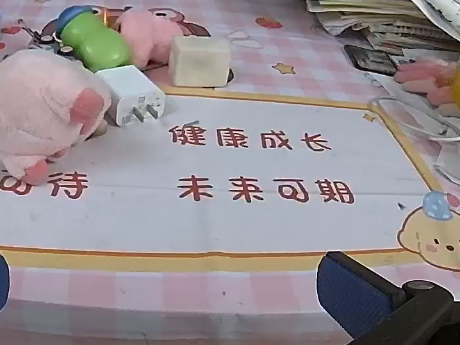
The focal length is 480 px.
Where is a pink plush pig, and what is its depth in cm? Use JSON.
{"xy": [37, 113], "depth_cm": 28.3}
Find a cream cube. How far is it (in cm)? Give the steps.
Location: (200, 60)
Edge pixels: (168, 61), (230, 61)
Apparent size = 230 − 168 = 62 px
Physical size ≈ 5.8 cm
Distance = focal length × physical size ÷ apparent size = 480 × 5.8 ÷ 62 = 44.9 cm
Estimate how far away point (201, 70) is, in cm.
43.9
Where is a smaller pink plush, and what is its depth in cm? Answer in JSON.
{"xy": [149, 33], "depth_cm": 44.9}
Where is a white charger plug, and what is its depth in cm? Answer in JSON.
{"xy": [130, 97], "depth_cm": 37.3}
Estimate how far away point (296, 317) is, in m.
0.25
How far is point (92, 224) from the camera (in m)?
0.29
